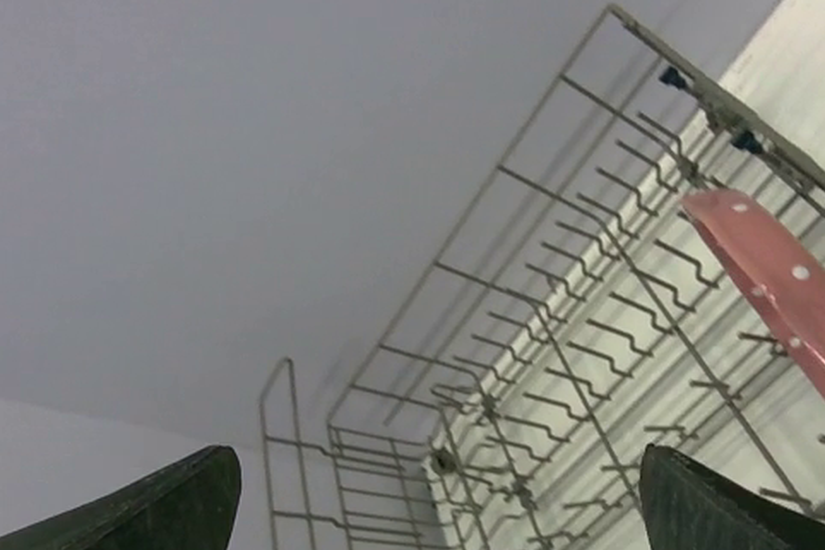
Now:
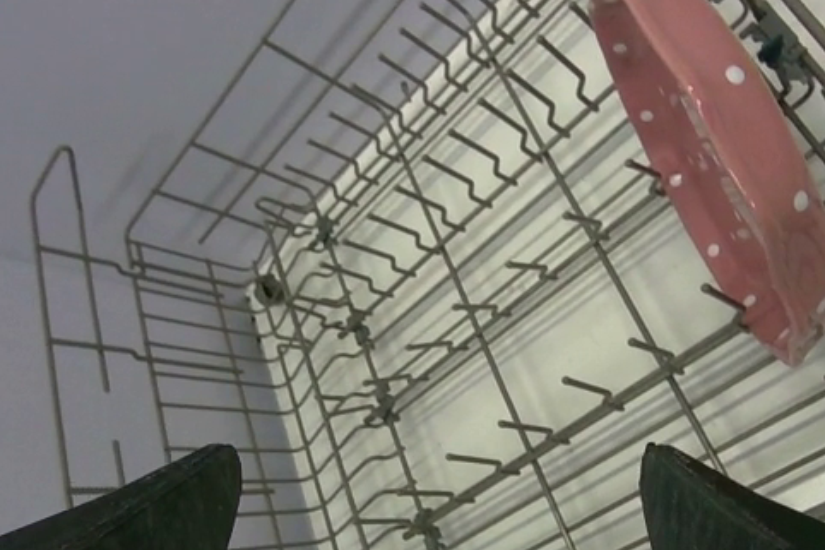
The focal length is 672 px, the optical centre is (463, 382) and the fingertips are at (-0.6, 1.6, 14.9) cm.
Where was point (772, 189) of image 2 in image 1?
out of view
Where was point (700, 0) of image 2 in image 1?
[768, 217]
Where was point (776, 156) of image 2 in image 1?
out of view
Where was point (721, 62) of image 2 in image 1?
[787, 264]
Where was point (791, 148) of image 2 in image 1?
out of view
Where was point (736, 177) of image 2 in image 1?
[816, 350]
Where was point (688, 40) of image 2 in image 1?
[758, 249]
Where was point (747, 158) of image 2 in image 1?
[821, 335]
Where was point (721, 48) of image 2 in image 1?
[786, 254]
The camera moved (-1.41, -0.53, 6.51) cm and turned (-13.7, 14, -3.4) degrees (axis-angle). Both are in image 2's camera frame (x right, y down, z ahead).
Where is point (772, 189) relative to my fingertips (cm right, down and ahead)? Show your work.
In image 1: out of view, so can't triangulate
Depth by eye ≈ 21.9 cm
Right of the camera ≈ 10.2 cm
Down from the camera ≈ -6.4 cm
From the fingertips = (right, down, depth) − fingertips = (10.2, -6.4, 21.9) − (-0.6, 1.6, 14.9) = (10.8, -8.0, 7.0) cm
If I closed now, would that point be between the fingertips? no
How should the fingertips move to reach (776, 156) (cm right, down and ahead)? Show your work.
In image 1: out of view, so can't triangulate
Depth by eye ≈ 21.6 cm
Right of the camera = (x − centre x) × depth ÷ focal length = (776 − 463) × 21.6 ÷ 672 = 10.1 cm
Down from the camera = (y − centre y) × depth ÷ focal length = (156 − 382) × 21.6 ÷ 672 = -7.3 cm
From the fingertips = (right, down, depth) − fingertips = (10.1, -7.3, 21.6) − (-0.6, 1.6, 14.9) = (10.7, -8.9, 6.7) cm
If I closed now, would that point be between the fingertips? no
